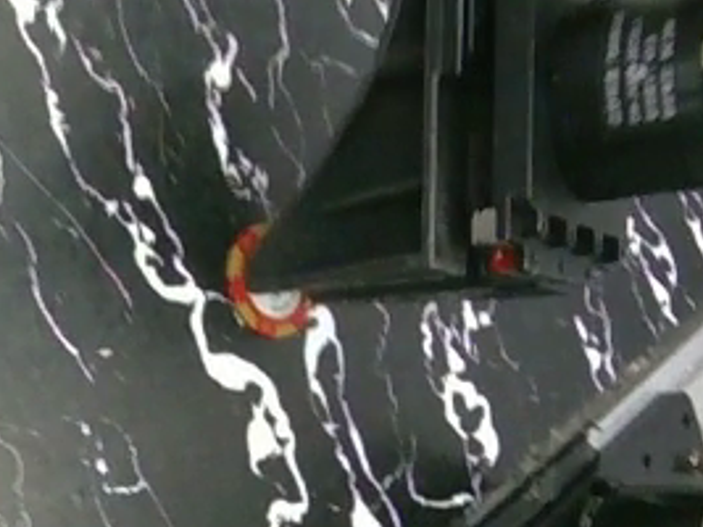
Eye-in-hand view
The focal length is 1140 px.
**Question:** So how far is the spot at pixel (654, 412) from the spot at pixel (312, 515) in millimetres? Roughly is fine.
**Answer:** 225 millimetres

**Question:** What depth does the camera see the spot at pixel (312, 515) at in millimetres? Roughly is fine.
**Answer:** 415 millimetres

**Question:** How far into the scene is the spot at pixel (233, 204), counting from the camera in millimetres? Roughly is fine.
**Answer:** 408 millimetres

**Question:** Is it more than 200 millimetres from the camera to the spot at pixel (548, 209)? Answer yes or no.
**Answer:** yes

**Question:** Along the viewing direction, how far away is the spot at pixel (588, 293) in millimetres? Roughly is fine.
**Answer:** 562 millimetres

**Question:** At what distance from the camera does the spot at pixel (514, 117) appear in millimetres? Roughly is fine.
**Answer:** 329 millimetres

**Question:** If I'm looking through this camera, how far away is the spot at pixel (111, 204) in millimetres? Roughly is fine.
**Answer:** 369 millimetres

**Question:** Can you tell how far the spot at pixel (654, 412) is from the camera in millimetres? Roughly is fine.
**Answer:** 582 millimetres

